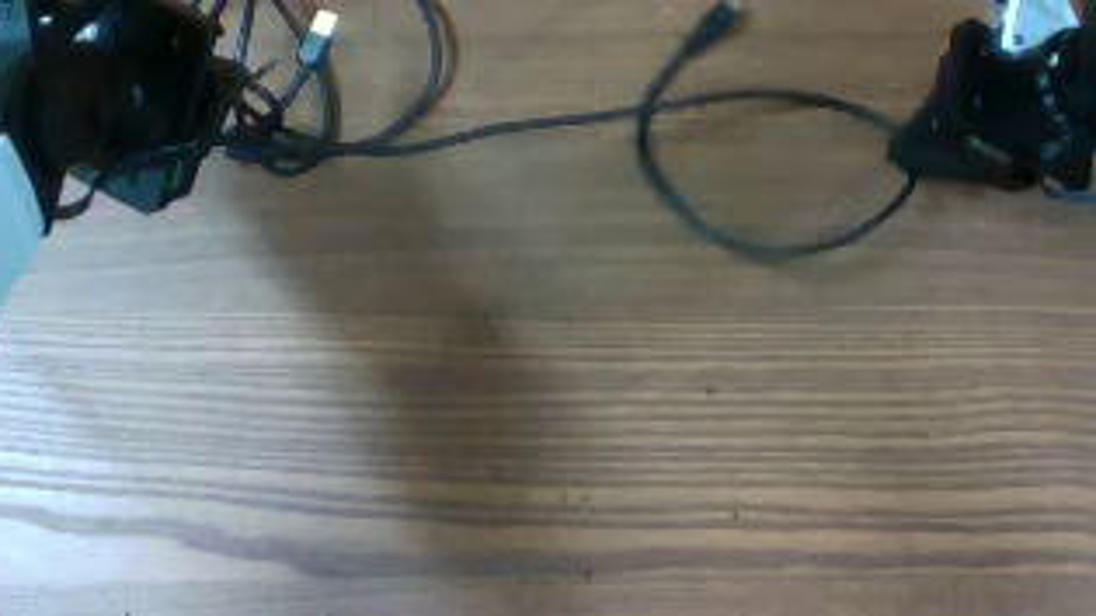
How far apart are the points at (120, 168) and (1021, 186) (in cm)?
47.5
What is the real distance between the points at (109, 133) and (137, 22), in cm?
6.6
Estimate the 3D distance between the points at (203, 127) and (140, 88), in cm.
5.3
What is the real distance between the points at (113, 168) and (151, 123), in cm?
5.1
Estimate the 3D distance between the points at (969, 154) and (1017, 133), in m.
0.028
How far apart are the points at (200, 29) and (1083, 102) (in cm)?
43.6
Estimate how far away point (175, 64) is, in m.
0.755
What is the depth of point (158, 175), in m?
0.769
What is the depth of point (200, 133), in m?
0.777
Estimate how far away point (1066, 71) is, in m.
0.807
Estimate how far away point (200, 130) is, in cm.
77.5
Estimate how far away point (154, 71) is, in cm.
74.4
